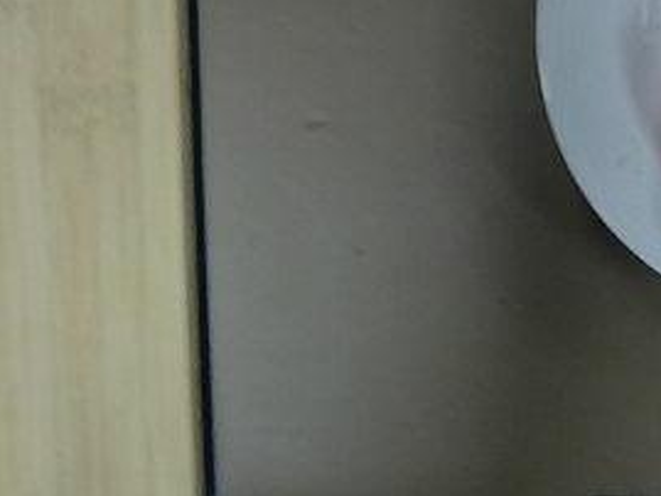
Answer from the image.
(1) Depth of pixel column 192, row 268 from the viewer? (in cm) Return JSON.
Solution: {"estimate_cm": 48.2}
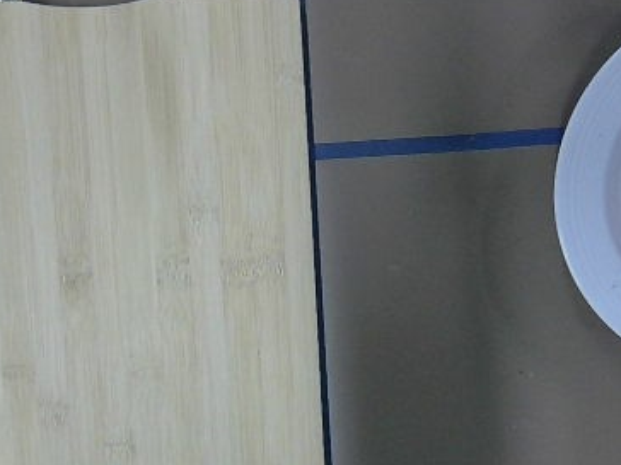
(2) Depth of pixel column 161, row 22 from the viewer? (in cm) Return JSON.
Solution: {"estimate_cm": 46.5}
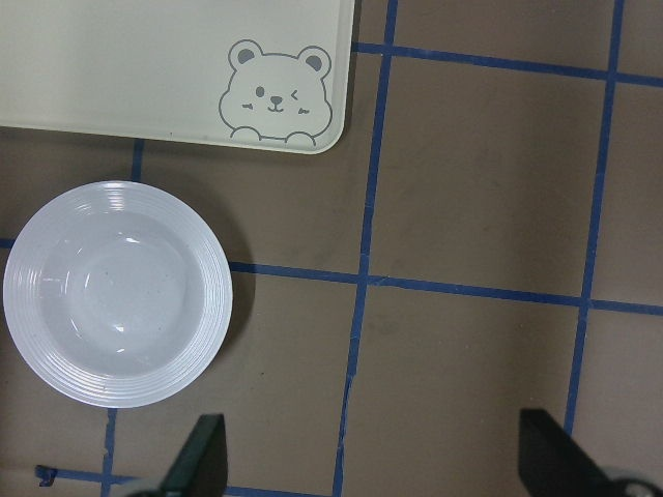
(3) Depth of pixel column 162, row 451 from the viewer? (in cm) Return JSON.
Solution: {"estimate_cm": 50.9}
